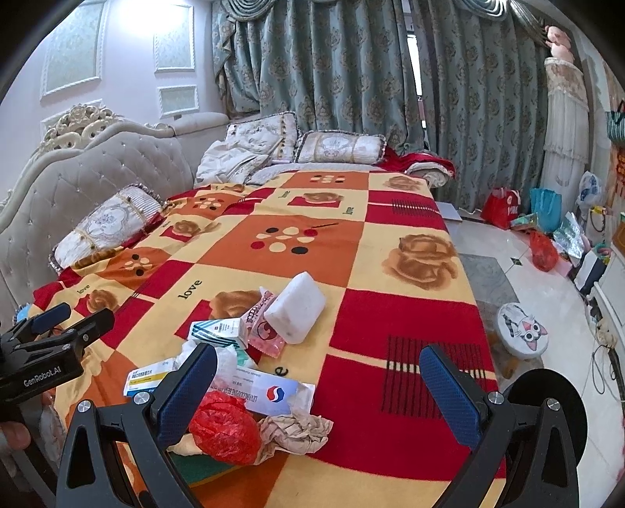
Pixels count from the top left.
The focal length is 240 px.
Q: Which is closer: the spot at pixel (348, 394), the spot at pixel (439, 185)?
A: spot at pixel (348, 394)
Q: Tell me the distance between the camera and the spot at pixel (475, 224). I need it in m.
A: 1.651
Q: What's the depth of the spot at pixel (283, 470) in this frame? I need it in m.
A: 0.178
